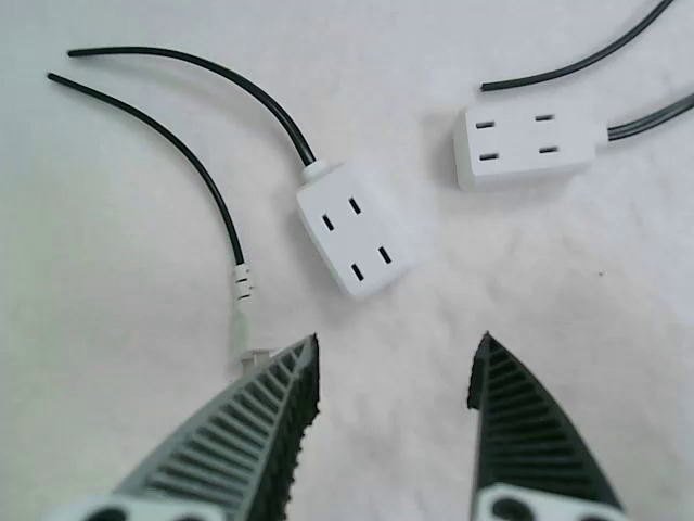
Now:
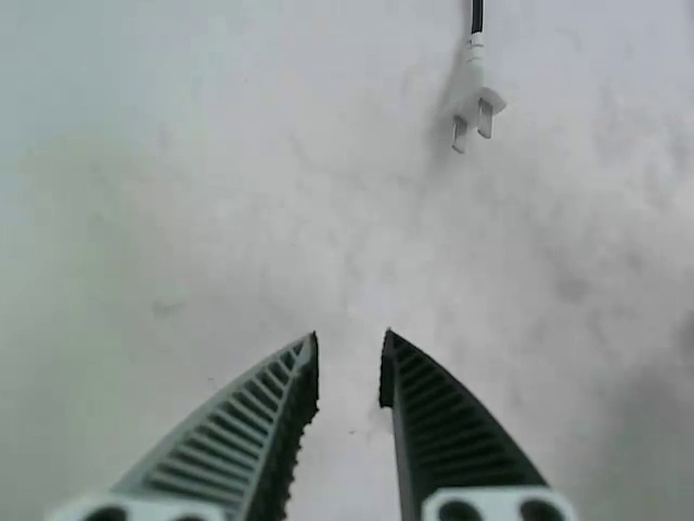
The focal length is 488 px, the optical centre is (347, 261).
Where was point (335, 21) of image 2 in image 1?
[104, 277]
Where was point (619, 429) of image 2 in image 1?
out of view
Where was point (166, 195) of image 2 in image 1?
[11, 498]
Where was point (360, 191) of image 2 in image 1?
hidden
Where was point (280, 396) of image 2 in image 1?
on the gripper
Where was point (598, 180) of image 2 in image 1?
[388, 368]
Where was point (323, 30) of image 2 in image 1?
[96, 290]
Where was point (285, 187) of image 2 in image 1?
[115, 458]
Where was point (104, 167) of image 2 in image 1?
out of view
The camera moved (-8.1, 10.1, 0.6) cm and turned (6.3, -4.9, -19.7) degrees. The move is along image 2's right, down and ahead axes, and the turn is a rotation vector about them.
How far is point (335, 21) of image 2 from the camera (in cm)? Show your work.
Same point in image 1: (104, 277)
Lens distortion: small
Without the rotation = (104, 277) rotated by (-6.3, 4.9, 19.7) degrees = (153, 255)
Disparity in y = 255 - 21 = 234 px
Pixels from centre = 255 - 261 = -6 px
Depth = (focal length * move down - pixels from centre * move ahead) / disparity = (488 * 10.1 - (-6) * 0.6) / 234 = (4928.8 - (-3.6)) / 234 = 4932.4 / 234 = 21.1 cm
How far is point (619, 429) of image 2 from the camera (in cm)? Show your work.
Same point in image 1: out of view, so can't triangulate
Depth: about 17.1 cm
